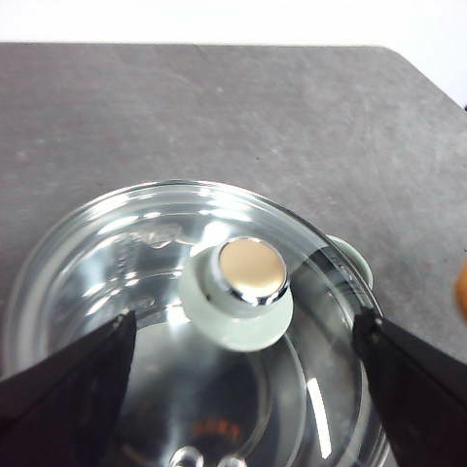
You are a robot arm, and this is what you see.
[request] Teleop check — nudging the hand 300 millimeters forward, would it still be short of the lid? Answer yes or no.
[reply] no
[request] You're looking through the wrist camera. How would you move to aim straight at the lid, in mm? A rough figure will do.
[reply] 0 millimeters right, 173 millimeters down
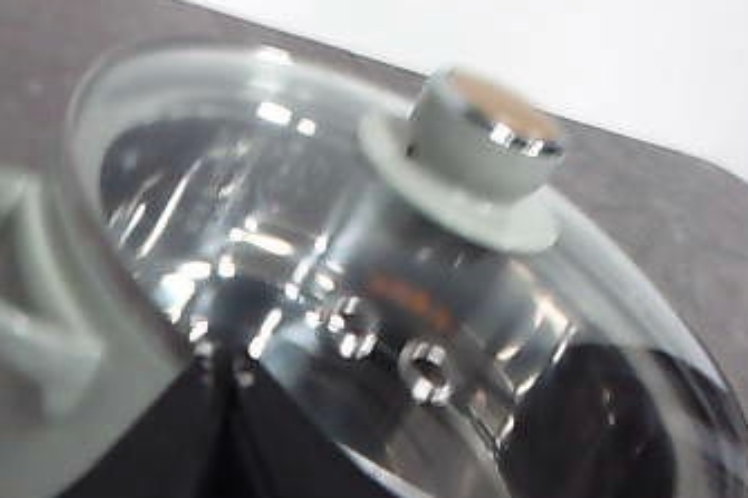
[request] Teleop check — nudging the hand 400 millimeters forward, would it still be short of the lid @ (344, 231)? Answer yes or no.
[reply] no
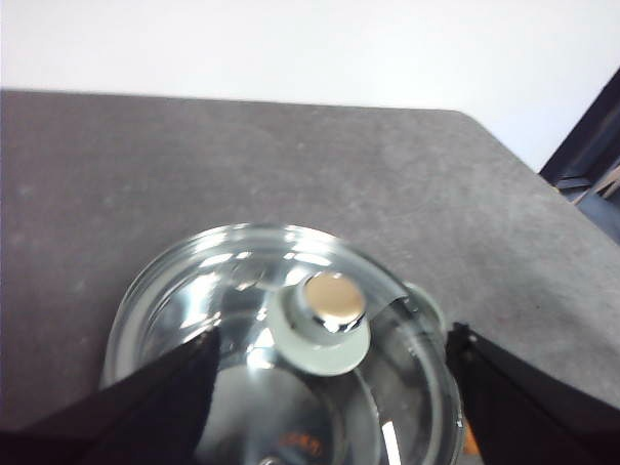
[request] Teleop check — nudging the hand 360 millimeters forward, would it still be short of the lid? Answer yes or no.
[reply] no
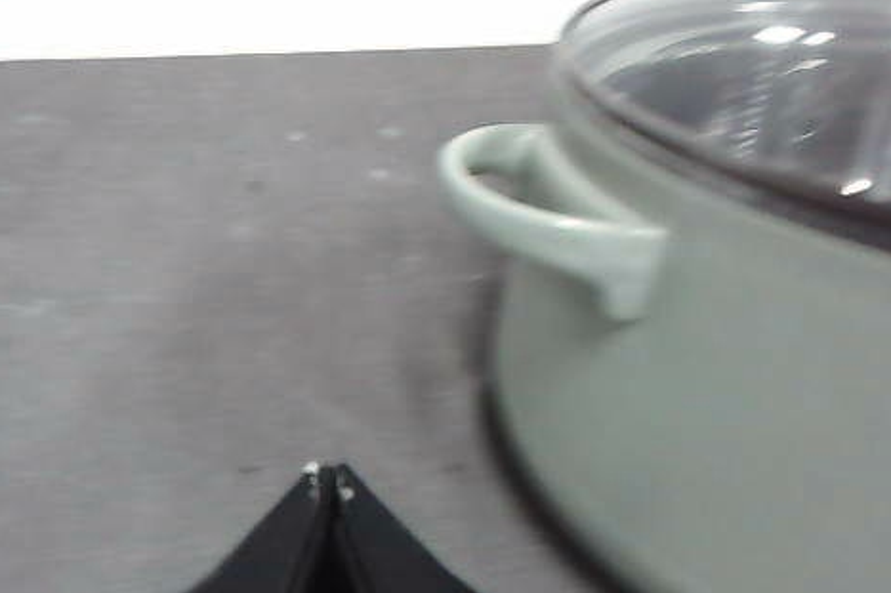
[request] Teleop check — nudging the hand 410 millimeters forward, would it still be short of the lid? Answer yes or no.
[reply] no
